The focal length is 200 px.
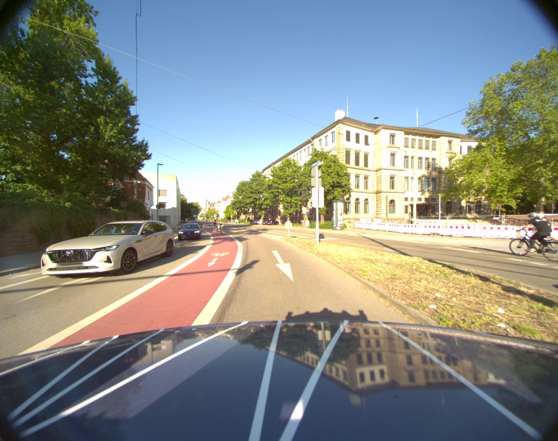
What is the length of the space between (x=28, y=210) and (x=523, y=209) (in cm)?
9308

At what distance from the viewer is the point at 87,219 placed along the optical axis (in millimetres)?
12817

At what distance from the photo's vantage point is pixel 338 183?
3266 cm

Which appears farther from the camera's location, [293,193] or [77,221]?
[293,193]

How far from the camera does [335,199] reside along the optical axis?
28.7 meters

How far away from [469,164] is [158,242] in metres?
34.3

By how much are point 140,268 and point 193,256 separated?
247 centimetres

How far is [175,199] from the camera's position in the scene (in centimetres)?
5318

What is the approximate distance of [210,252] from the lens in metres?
10.5

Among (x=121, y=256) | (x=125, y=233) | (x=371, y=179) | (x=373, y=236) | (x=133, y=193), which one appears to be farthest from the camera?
(x=371, y=179)

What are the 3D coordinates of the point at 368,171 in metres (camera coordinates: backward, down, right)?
(-38.79, -10.03, 17.39)

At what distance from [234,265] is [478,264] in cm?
901

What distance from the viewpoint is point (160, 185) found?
51.7 m

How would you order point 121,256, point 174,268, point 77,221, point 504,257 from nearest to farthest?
1. point 121,256
2. point 174,268
3. point 504,257
4. point 77,221

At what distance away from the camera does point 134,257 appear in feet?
21.1

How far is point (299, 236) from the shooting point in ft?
62.0

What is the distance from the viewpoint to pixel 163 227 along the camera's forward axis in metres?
9.00

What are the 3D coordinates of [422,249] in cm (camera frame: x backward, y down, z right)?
(-1041, 144, 759)

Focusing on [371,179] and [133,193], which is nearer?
[133,193]

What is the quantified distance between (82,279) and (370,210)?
41384 mm

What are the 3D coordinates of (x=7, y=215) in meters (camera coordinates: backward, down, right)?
(-8.83, -0.35, -12.27)

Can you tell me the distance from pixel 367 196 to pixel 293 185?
48.4 feet

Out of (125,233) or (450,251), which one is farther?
(450,251)
